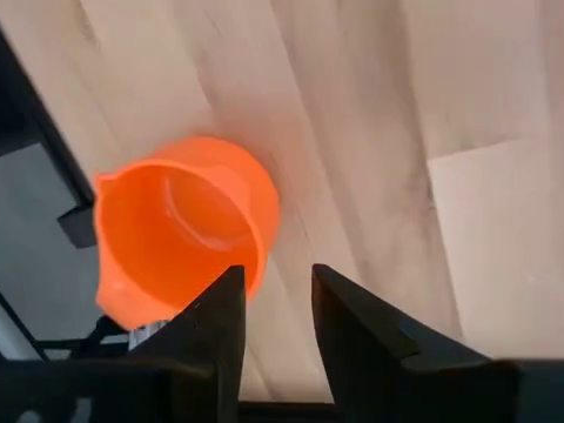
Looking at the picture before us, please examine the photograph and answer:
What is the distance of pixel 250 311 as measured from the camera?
253 mm

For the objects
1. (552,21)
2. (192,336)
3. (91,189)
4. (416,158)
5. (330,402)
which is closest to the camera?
(192,336)

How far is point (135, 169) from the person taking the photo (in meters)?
0.159

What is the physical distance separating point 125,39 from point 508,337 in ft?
0.835

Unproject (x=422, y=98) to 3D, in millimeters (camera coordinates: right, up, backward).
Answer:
(59, 48, -167)

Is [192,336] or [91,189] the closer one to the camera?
[192,336]

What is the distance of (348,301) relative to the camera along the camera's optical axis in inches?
3.23

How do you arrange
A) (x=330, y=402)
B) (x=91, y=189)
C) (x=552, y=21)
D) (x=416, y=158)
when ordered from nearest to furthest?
(x=552, y=21) < (x=416, y=158) < (x=91, y=189) < (x=330, y=402)

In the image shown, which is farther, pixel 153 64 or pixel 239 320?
pixel 153 64

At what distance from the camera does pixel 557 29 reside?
147 millimetres

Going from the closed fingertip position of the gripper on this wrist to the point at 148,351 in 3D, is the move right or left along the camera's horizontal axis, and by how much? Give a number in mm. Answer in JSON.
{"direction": "left", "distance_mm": 20}

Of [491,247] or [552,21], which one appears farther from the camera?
[491,247]

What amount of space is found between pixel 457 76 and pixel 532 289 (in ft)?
0.372

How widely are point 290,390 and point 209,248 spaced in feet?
0.446

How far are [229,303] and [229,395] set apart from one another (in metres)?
0.017

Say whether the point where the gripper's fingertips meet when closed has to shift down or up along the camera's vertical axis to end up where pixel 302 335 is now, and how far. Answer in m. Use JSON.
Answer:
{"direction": "down", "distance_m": 0.062}

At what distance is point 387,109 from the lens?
0.567ft

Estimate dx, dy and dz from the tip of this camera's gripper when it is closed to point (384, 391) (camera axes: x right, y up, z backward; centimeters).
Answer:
(1.7, -1.1, 4.5)

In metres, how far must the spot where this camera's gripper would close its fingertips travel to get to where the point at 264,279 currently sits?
0.129

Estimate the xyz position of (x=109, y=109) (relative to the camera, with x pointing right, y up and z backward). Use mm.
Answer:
(-96, 57, -204)

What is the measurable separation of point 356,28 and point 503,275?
13.9 cm

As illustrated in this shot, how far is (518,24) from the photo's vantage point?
0.148 metres

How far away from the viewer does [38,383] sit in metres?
0.033

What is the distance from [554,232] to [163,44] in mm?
201

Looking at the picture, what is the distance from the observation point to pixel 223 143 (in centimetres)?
19.0

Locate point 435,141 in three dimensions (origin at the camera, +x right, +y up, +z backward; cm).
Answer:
(6.7, 3.1, -17.5)

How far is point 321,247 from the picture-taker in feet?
0.707
